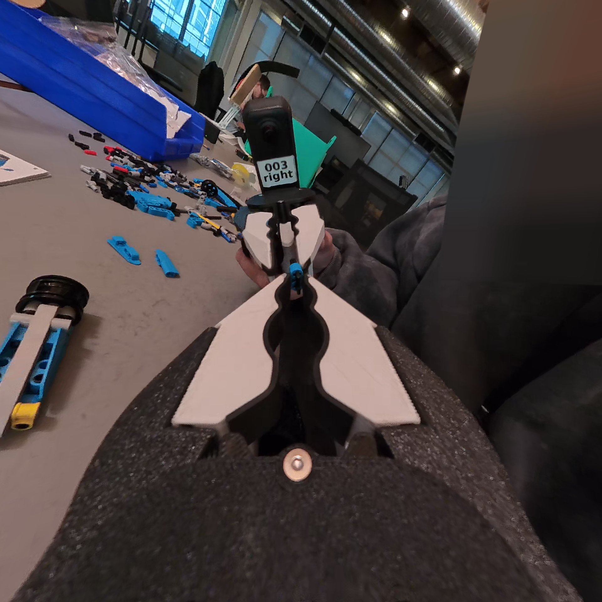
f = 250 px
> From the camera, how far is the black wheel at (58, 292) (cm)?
About 15.6 centimeters
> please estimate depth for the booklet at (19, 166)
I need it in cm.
About 26.3 centimeters
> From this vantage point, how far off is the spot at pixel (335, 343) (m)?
About 0.087 meters
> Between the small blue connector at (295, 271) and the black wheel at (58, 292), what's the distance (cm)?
About 14.9 centimeters
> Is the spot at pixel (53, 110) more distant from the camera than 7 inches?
Yes
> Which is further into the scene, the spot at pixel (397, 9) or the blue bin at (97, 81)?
The spot at pixel (397, 9)
